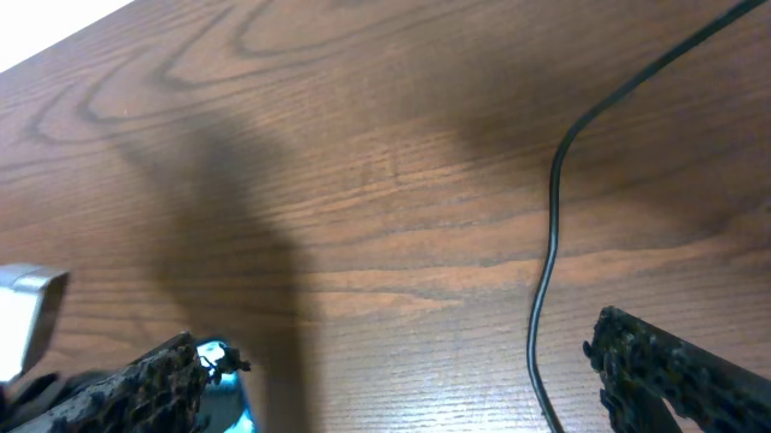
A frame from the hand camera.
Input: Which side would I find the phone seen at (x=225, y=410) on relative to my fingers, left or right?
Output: Pretty sure it's left.
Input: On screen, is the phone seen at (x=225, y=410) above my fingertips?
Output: Nope.
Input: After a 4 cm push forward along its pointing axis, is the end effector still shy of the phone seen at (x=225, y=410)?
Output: Yep
